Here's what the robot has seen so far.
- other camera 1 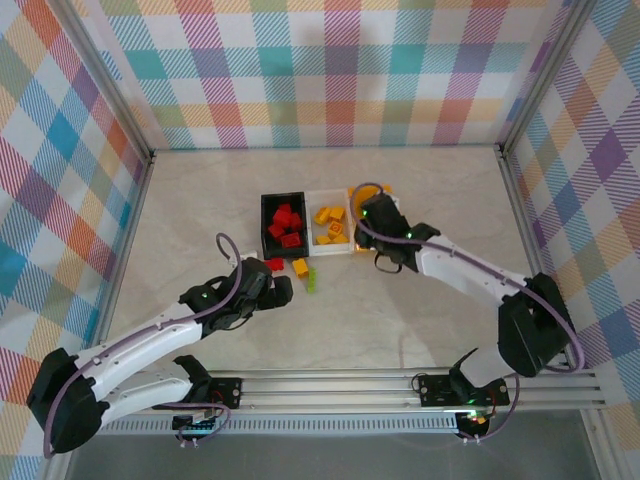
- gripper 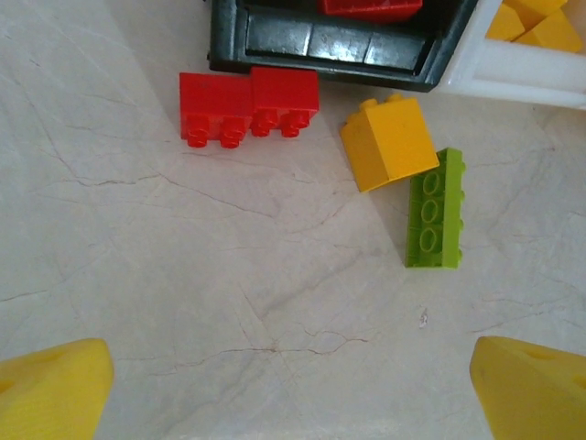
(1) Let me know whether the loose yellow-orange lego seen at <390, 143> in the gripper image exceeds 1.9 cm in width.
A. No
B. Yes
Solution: B. Yes
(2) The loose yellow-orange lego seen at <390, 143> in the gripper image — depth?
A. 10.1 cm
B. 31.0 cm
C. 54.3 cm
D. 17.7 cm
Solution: D. 17.7 cm
